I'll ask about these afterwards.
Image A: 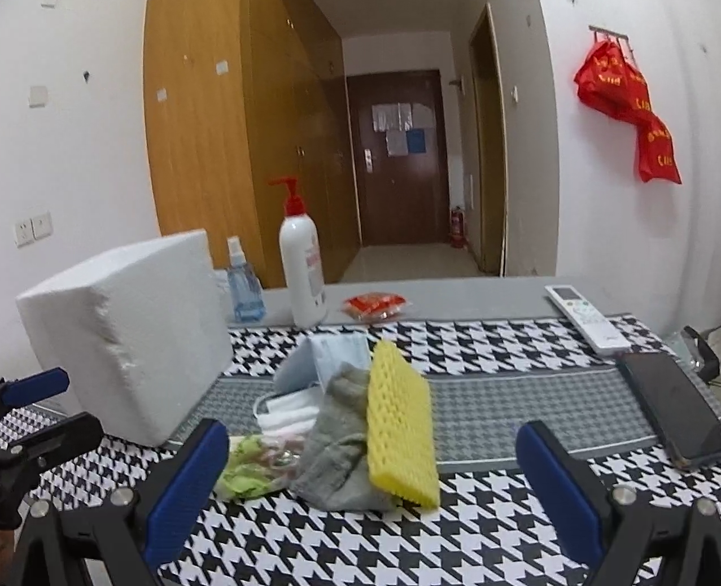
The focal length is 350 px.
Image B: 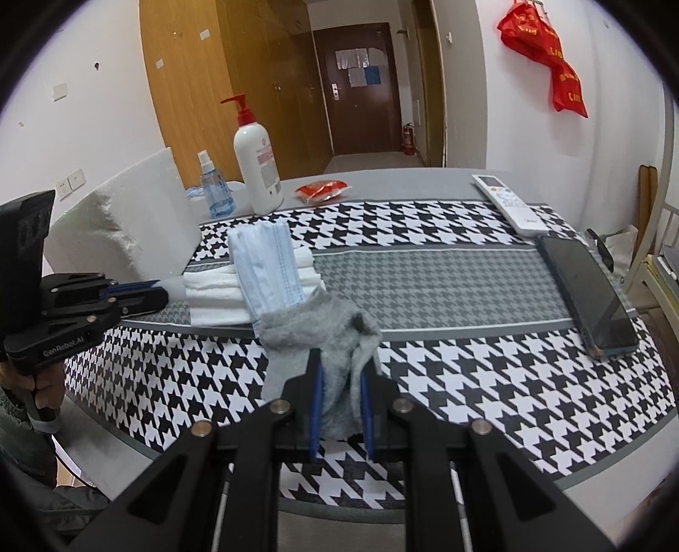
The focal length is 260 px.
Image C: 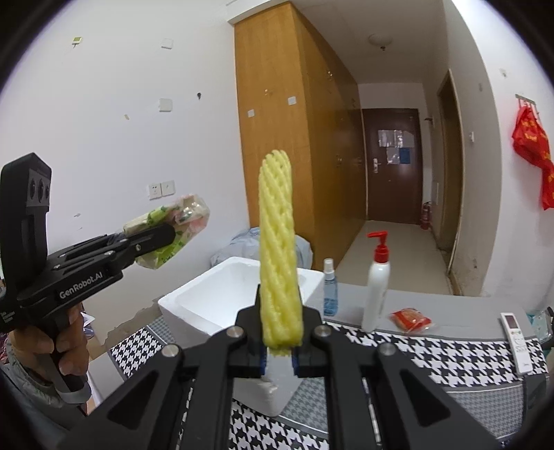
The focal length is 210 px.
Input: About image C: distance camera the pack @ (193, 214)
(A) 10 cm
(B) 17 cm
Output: (B)
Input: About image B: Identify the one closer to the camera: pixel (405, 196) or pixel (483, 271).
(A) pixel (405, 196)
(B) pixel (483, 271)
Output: (B)
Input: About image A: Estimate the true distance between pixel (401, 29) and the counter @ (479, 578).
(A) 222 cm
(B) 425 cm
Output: (B)
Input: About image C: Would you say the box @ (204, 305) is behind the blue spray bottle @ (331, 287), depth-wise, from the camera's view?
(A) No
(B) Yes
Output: (A)
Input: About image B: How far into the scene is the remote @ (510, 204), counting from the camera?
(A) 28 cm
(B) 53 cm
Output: (A)
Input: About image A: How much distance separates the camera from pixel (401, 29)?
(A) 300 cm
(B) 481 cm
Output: (A)
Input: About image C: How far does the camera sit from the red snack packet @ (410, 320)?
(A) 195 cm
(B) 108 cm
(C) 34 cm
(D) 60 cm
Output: (C)
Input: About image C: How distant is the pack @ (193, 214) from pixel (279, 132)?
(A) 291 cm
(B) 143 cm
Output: (B)
